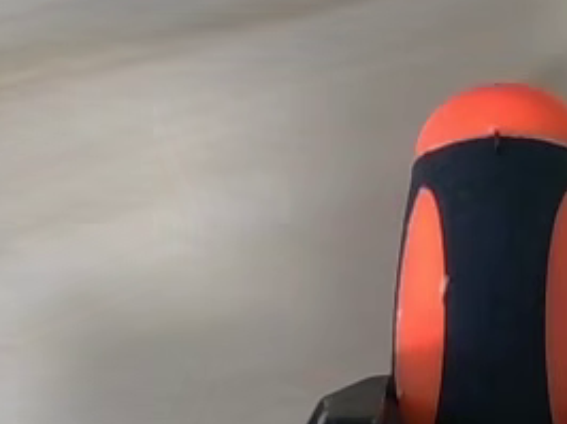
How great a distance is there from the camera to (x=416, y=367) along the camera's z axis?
0.089 metres

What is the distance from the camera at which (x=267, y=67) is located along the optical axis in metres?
0.130

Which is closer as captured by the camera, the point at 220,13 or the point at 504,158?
the point at 504,158

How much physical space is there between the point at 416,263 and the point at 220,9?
0.060 metres

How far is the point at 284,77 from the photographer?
12.8cm

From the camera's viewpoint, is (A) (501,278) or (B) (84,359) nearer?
(A) (501,278)

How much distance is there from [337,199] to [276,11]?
0.034 meters

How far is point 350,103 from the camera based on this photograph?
12.4 cm

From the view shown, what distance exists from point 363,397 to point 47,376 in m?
0.047

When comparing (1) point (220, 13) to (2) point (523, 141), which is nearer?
(2) point (523, 141)

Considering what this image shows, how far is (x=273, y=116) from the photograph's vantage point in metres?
0.126

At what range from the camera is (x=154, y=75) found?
0.437 feet

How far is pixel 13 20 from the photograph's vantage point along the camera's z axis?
14.2 centimetres

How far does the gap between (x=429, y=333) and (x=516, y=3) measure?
6.0 cm

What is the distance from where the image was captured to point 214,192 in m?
0.123

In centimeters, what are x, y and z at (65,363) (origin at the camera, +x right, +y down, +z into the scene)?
(-2.9, 2.0, 11.7)

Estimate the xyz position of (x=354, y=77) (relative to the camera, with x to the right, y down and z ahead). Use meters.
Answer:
(0.011, -0.019, 0.126)

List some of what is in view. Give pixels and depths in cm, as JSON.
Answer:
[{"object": "orange-and-black handle", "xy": [497, 261], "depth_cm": 8.8}]
